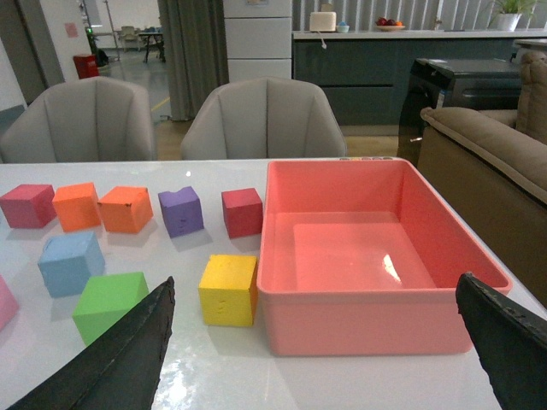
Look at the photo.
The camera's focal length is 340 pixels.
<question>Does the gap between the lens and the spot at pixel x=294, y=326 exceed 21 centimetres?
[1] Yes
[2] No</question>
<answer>1</answer>
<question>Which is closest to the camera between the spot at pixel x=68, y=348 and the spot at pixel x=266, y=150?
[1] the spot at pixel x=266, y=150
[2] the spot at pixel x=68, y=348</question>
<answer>2</answer>
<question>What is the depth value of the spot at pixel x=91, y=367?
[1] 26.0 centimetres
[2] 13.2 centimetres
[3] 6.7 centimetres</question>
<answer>3</answer>
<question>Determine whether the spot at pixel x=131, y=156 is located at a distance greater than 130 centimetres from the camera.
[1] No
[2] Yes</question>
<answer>1</answer>
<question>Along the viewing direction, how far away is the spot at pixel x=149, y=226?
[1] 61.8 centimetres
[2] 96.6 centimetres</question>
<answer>1</answer>
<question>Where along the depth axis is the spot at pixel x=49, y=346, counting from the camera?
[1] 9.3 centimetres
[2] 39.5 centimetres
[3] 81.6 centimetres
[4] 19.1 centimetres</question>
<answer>2</answer>
